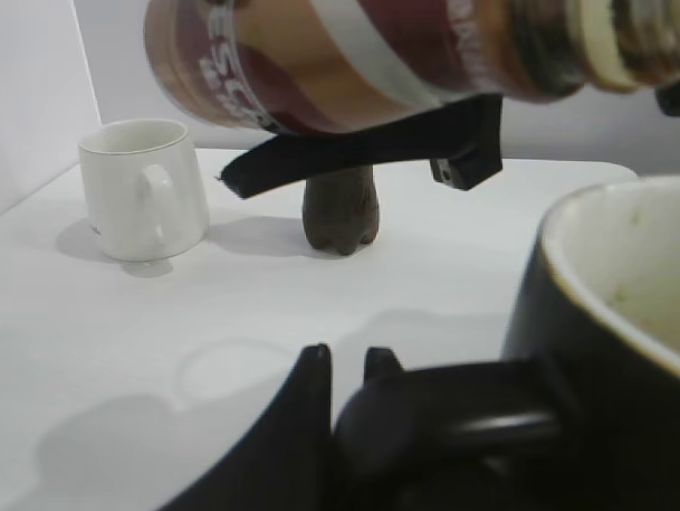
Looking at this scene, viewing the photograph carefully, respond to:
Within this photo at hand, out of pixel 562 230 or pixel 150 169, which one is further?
pixel 150 169

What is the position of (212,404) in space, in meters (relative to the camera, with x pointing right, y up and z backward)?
(-0.068, -0.079, -0.297)

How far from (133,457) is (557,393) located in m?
0.25

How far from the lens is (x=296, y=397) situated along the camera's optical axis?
0.308 feet

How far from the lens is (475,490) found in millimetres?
67

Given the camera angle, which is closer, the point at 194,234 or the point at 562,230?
the point at 562,230

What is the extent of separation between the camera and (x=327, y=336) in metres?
0.34

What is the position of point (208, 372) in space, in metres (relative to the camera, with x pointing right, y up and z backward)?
(-0.075, -0.067, -0.317)

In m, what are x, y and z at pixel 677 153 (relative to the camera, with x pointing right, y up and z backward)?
(0.366, 0.111, -0.603)

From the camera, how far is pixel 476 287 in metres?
0.39

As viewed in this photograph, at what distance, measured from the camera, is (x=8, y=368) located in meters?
0.32

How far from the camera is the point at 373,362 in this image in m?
0.11

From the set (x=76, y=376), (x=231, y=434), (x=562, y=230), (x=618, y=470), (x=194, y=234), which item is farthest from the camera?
(x=194, y=234)

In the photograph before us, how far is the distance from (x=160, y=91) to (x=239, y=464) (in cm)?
61.8

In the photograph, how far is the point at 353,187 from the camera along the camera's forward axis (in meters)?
0.40

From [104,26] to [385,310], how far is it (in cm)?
46.3

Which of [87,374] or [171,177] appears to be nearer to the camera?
[87,374]

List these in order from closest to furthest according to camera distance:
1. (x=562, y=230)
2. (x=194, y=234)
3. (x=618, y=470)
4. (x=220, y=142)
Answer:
1. (x=618, y=470)
2. (x=562, y=230)
3. (x=194, y=234)
4. (x=220, y=142)

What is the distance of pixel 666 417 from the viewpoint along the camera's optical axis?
6.4 cm

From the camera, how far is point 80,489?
0.26 metres

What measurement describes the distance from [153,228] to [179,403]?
0.15 meters

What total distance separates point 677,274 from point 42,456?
0.916ft

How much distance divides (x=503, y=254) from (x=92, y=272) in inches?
12.21
